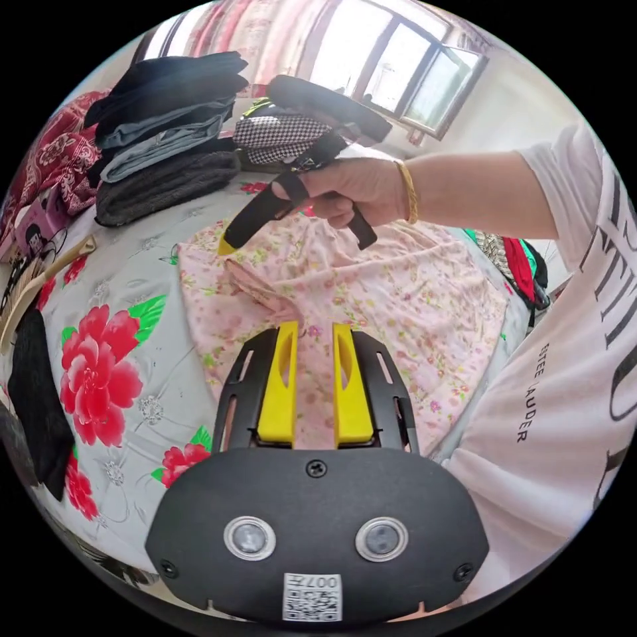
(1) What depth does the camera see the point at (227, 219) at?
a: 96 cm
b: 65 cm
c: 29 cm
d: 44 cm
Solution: c
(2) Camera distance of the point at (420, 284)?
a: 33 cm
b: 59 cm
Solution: a
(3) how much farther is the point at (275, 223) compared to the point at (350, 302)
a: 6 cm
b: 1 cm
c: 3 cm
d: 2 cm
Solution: a
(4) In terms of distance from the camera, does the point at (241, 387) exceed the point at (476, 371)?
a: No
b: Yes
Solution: a
